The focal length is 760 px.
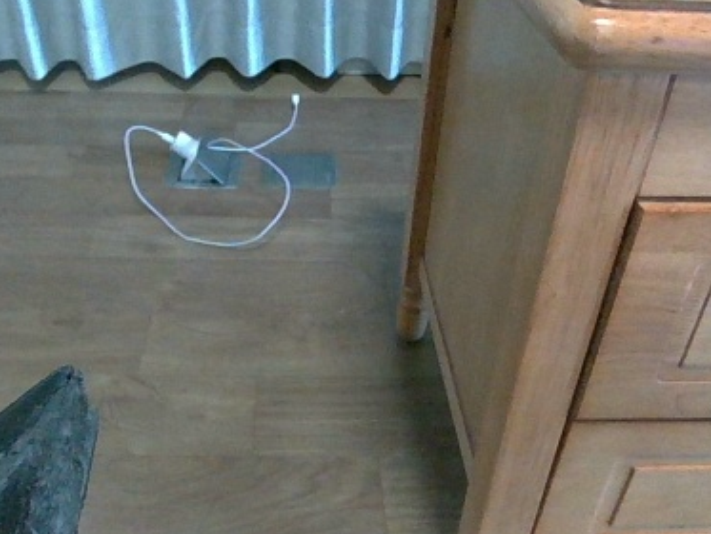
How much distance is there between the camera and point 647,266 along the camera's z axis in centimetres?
38.9

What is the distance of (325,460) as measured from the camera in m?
0.77

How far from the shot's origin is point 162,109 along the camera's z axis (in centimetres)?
143.3

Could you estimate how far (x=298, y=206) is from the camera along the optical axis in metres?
1.17

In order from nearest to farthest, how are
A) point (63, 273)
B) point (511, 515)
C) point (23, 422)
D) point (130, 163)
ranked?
point (23, 422), point (511, 515), point (63, 273), point (130, 163)

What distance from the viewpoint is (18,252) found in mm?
1026

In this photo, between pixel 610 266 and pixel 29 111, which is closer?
pixel 610 266

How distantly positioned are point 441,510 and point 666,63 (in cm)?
51.9

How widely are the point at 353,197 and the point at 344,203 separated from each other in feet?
0.09

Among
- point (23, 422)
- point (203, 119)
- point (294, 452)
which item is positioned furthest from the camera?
point (203, 119)

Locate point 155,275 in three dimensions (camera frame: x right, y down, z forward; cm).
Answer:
(-26.7, 1.1, 100.3)

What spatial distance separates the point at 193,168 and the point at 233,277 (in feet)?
1.02

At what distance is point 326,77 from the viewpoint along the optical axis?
5.131 ft

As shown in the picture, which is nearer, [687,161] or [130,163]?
[687,161]

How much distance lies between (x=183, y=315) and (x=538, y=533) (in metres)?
0.55

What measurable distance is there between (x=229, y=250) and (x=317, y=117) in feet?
1.56

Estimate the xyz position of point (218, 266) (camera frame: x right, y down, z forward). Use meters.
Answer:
(-0.188, -0.002, 1.032)

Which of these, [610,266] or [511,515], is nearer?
[610,266]

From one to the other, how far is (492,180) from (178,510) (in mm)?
431

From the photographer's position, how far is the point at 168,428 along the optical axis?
79.2cm

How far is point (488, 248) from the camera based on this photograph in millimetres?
525

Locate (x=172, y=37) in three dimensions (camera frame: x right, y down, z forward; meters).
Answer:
(-0.360, -0.452, 1.467)

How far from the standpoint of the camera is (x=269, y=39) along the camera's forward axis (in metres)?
1.50
